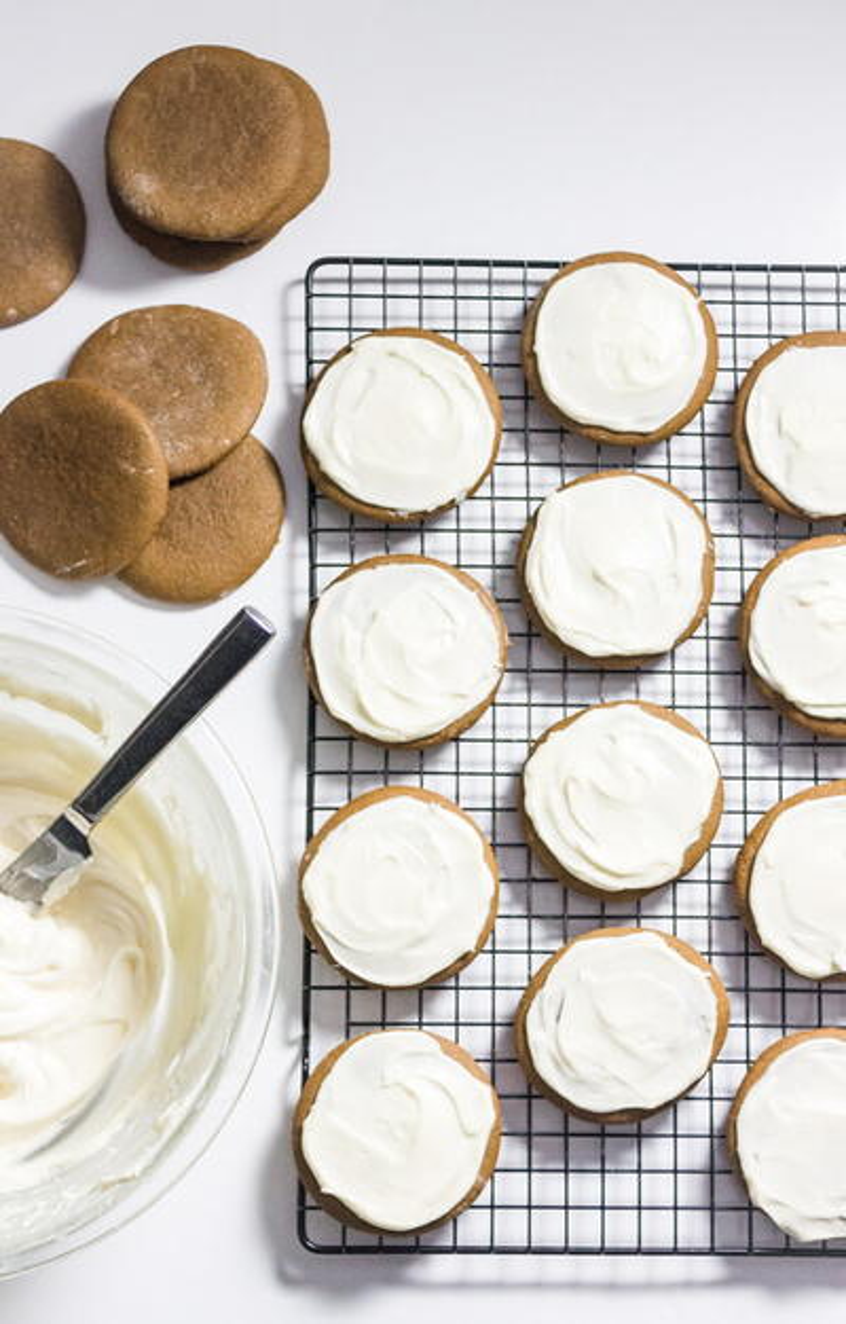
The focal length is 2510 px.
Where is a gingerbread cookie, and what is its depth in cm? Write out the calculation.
Location: (620, 1024)
Edges: (521, 1064), (722, 982)
Size in the image = √((722 − 521)² + (1064 − 982)²) = 217 px
True size ≈ 7.6 cm
Depth = focal length × true size ÷ size in the image = 2510 × 7.6 ÷ 217 = 87.9 cm
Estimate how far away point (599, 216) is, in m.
0.930
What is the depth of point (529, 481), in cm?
91.8
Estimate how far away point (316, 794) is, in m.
0.906
